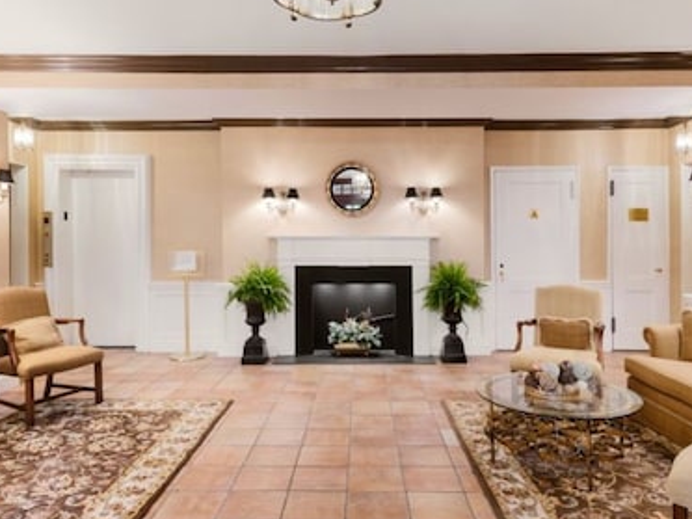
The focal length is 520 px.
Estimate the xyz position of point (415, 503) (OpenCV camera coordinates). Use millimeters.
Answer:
(373, 1266, 2801)

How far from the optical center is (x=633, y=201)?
5.91 metres

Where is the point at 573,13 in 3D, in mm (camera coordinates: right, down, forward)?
(1536, -1655, 3317)

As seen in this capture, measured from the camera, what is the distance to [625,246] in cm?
594

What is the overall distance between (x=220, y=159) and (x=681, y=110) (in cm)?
490

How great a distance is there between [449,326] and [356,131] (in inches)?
96.0

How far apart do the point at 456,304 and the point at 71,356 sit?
11.9 feet

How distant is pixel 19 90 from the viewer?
428 cm

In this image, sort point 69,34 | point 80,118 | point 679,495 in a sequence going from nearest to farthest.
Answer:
1. point 679,495
2. point 69,34
3. point 80,118

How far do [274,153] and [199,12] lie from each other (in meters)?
2.55

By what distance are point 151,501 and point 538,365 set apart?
2.50 metres

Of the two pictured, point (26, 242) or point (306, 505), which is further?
point (26, 242)

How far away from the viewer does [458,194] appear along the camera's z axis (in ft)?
19.3

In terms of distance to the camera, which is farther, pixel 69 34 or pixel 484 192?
pixel 484 192

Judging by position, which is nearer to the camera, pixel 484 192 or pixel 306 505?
pixel 306 505

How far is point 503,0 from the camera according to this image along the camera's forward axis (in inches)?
124

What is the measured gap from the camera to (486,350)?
5.99m

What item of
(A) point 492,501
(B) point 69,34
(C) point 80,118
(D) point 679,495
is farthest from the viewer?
(C) point 80,118

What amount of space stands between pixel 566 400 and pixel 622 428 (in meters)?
0.95

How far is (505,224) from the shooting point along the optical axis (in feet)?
19.7

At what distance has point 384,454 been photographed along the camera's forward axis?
340cm

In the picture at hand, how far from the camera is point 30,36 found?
12.5ft

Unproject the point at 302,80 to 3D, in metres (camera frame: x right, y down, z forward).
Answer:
(-0.36, -1.51, 4.25)
